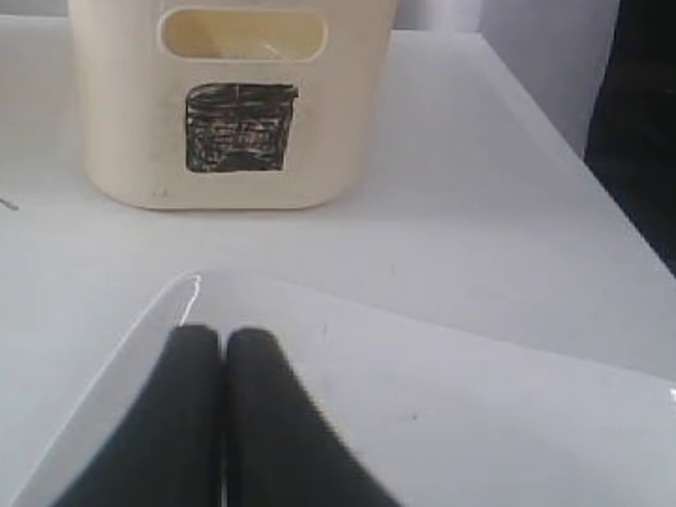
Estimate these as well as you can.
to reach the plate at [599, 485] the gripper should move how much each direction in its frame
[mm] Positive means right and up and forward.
[137, -154, 162]
